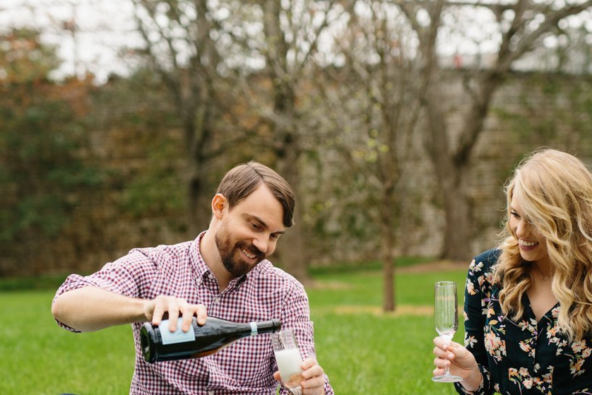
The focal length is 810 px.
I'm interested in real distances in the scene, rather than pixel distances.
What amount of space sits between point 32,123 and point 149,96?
279 centimetres

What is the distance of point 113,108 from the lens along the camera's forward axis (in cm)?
2069

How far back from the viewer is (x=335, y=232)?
68.6 ft

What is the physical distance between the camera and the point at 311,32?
11119mm

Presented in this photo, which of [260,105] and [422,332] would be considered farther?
[260,105]

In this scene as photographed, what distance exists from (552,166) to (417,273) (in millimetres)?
14575

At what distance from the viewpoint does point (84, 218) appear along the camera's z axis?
67.9 feet

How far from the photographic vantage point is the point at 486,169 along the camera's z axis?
72.9ft

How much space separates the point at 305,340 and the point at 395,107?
22.5 ft

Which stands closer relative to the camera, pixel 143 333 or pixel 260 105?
pixel 143 333

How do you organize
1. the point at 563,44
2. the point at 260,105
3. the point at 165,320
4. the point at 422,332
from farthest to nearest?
the point at 563,44 → the point at 260,105 → the point at 422,332 → the point at 165,320

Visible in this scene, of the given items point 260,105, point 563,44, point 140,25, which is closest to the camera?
point 260,105

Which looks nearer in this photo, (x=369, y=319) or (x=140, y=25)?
(x=369, y=319)

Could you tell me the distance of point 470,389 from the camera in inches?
124

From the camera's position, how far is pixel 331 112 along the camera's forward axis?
420 inches

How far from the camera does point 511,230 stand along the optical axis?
309 centimetres

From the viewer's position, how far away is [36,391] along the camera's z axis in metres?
5.71

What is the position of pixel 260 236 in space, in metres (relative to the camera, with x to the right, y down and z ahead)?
(-0.13, 0.14, 2.97)

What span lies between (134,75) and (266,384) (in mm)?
17517

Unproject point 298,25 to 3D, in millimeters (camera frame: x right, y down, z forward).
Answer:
(42, -2299, 11057)

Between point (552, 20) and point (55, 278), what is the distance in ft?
43.7

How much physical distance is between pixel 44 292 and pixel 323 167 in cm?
733

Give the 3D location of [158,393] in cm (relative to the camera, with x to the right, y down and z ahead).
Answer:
(-51, 73, 302)
